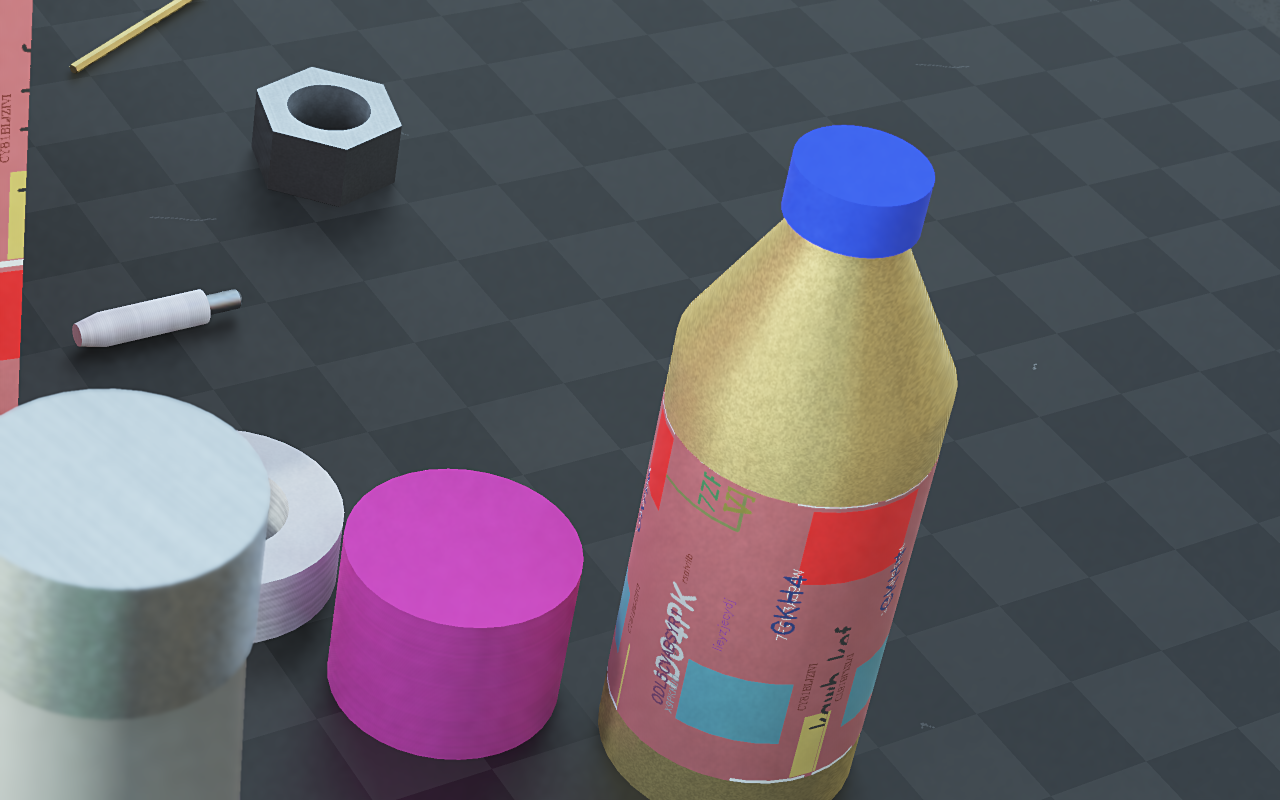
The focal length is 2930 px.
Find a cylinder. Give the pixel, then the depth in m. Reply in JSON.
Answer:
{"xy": [453, 613], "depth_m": 0.664}

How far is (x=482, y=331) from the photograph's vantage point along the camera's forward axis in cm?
82.0

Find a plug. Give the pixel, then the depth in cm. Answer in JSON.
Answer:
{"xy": [152, 317], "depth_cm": 78.9}

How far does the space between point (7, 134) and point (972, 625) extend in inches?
11.28

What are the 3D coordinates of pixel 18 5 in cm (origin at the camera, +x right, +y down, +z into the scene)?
(-12.4, -7.9, 58.4)

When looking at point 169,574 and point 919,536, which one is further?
point 919,536

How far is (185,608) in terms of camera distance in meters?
0.28

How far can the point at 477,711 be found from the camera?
67.8 cm

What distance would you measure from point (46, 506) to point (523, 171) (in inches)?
24.12

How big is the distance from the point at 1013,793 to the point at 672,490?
0.13 m

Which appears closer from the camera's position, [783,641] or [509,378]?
[783,641]

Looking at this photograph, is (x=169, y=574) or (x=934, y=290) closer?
(x=169, y=574)

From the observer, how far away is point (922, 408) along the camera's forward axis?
0.62 m

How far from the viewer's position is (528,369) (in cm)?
81.0

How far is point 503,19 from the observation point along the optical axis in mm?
956

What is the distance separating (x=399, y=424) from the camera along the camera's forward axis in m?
0.78

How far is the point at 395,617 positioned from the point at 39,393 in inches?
6.08

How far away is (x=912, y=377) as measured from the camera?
61.9 centimetres

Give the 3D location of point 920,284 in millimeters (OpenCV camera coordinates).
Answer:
(60, -25, 623)
